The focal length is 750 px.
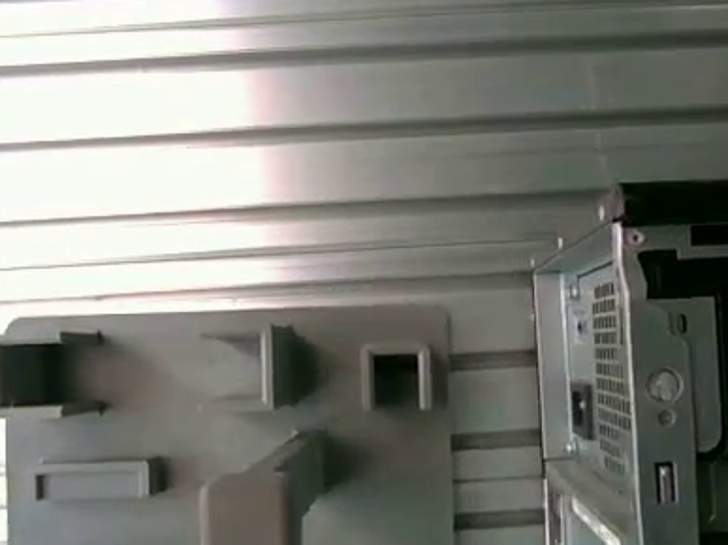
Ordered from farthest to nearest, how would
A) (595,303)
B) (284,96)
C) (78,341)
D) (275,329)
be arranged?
(284,96)
(78,341)
(275,329)
(595,303)

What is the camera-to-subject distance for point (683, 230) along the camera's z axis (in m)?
0.204

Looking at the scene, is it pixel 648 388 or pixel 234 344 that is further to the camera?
pixel 234 344

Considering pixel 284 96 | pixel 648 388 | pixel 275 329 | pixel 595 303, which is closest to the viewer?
pixel 648 388

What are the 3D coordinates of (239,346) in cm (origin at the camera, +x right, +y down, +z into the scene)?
(-6.1, 3.7, 37.3)

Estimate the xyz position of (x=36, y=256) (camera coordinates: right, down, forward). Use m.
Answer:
(-0.164, -0.007, 0.392)

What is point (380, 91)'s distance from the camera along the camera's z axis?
1.268ft

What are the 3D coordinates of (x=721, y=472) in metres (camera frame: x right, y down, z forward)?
(0.104, 0.058, 0.205)

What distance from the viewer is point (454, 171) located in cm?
37.9

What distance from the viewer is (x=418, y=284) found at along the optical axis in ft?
1.232

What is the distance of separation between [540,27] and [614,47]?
0.039 metres

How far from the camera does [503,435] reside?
366 millimetres

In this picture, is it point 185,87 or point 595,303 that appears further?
point 185,87

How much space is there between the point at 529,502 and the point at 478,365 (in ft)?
0.241

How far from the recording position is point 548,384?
0.355 metres

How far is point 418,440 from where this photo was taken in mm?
362

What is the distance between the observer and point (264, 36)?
394 millimetres

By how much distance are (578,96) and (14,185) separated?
290 millimetres

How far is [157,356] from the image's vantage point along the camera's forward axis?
376 mm

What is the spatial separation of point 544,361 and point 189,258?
0.185m

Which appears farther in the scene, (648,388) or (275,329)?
(275,329)

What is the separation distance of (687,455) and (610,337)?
0.283 ft

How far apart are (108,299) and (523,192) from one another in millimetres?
216
